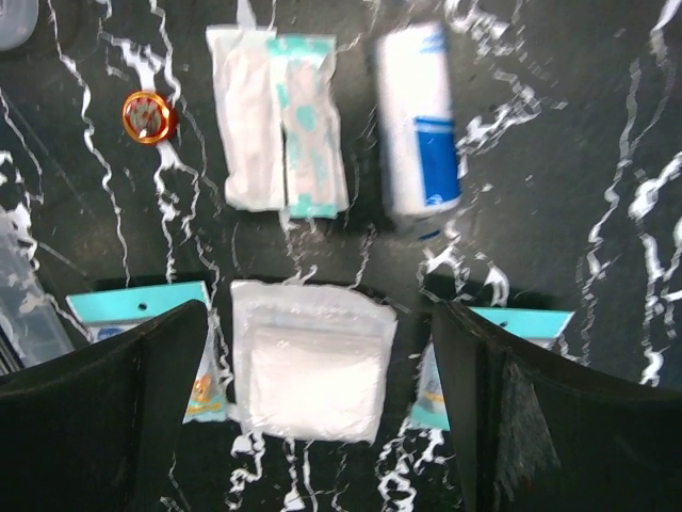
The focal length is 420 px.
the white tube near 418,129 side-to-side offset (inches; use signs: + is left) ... -1.7
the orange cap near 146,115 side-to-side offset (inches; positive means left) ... 3.4
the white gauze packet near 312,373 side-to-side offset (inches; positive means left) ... 0.3
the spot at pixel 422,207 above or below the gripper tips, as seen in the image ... above
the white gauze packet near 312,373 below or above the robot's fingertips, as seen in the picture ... below
